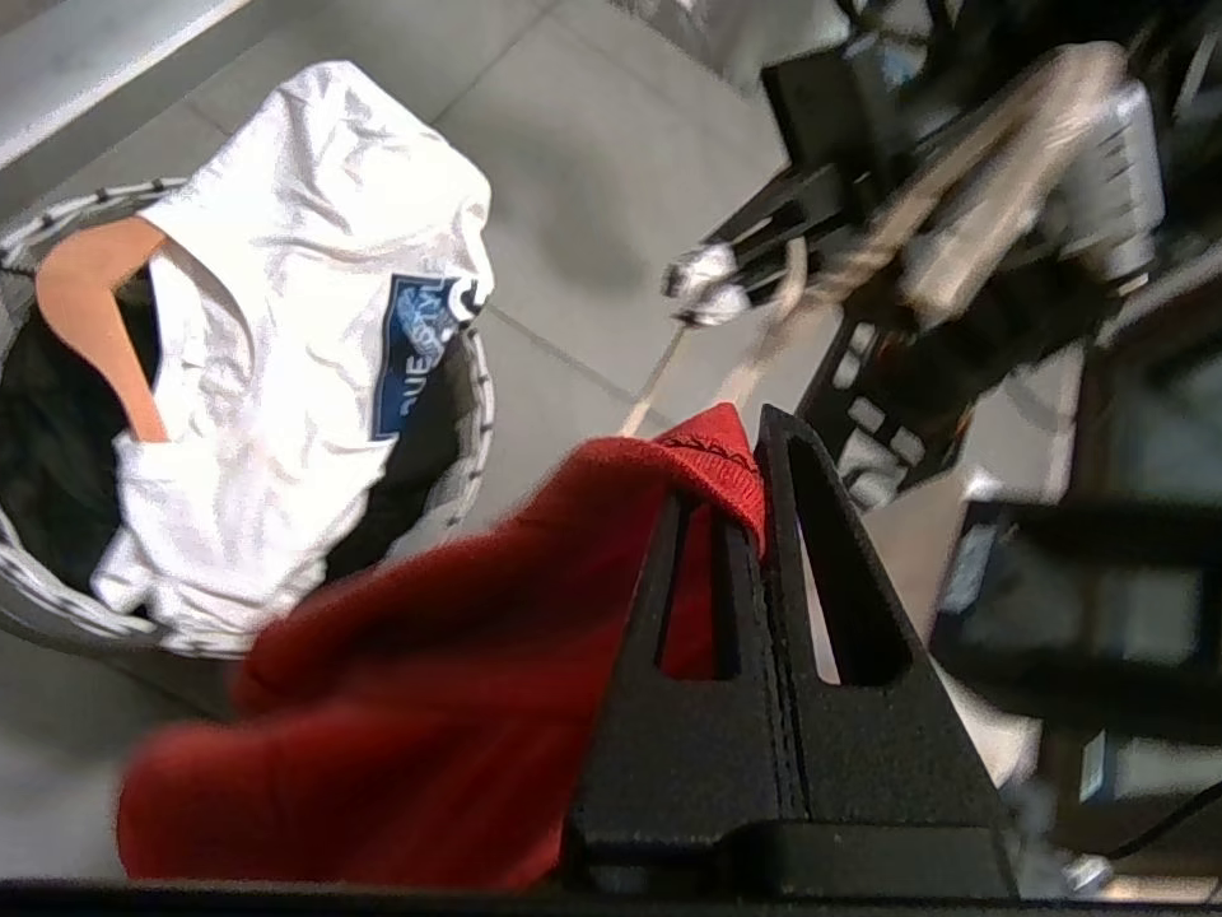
the garment seen at [322, 278] span across (centimetres):
21.1
length estimate for the garment seen at [322, 278] (centimetres):
43.2
camera range to the laundry basket seen at [12, 590] (centimetres):
48.5
3D distance between the laundry basket seen at [12, 590] and the garment seen at [322, 278] (centimetres):
29.5
